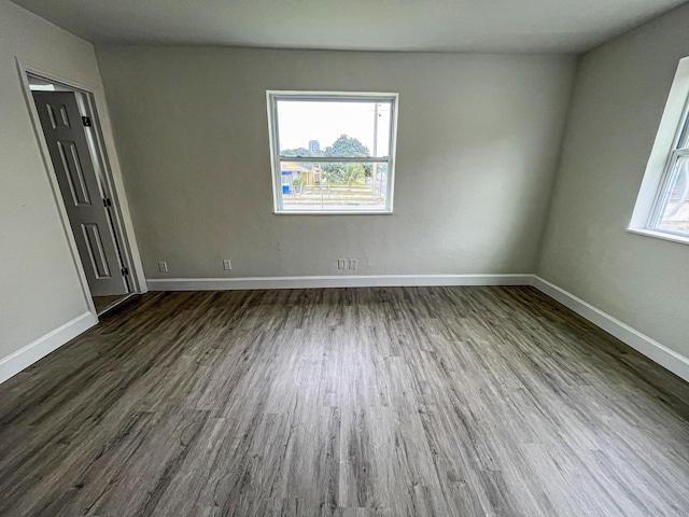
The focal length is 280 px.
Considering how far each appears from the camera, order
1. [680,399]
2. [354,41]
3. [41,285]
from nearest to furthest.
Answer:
1. [680,399]
2. [41,285]
3. [354,41]

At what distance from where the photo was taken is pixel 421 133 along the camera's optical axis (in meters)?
3.12

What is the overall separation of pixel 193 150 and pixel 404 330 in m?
2.95

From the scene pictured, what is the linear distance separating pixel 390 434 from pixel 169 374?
163 cm

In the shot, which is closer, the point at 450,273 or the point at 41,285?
the point at 41,285

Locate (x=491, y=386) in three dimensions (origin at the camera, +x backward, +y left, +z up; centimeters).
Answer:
(-195, -103, -90)

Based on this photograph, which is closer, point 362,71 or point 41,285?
point 41,285

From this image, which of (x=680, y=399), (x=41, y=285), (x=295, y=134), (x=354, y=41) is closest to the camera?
(x=680, y=399)

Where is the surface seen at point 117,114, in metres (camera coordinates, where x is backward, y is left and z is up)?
(-2.95, 2.41, 1.53)

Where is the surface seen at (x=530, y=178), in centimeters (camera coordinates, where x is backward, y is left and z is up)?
(-328, -219, 95)

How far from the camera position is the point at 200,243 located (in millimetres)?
3365

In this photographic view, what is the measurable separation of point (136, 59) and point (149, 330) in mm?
2712

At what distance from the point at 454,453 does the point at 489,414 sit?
407 mm

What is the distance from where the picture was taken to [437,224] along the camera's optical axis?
11.2ft

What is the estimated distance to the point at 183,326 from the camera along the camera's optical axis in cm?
269

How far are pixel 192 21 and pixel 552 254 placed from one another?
4.33 m

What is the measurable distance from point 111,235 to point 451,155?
396cm

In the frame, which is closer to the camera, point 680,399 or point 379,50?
point 680,399

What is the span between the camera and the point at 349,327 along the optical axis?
267 centimetres

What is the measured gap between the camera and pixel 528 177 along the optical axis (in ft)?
10.7

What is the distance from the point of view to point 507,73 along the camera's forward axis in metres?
2.98

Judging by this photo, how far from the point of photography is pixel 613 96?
2562mm

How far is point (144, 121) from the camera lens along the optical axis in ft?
9.74
